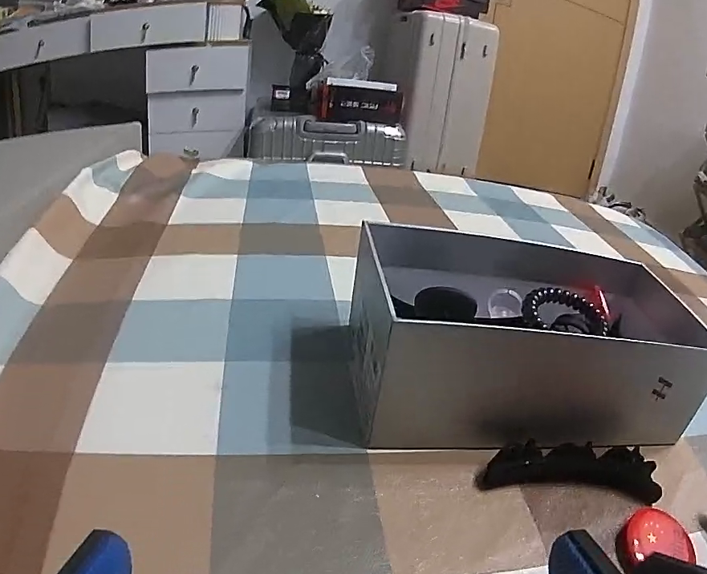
- closest between the point at (511, 105) and the point at (165, 398): The point at (165, 398).
- front-most of the point at (457, 555), the point at (334, 215): The point at (457, 555).
- the point at (334, 215) to the point at (397, 310) straight line: 19.7 cm.
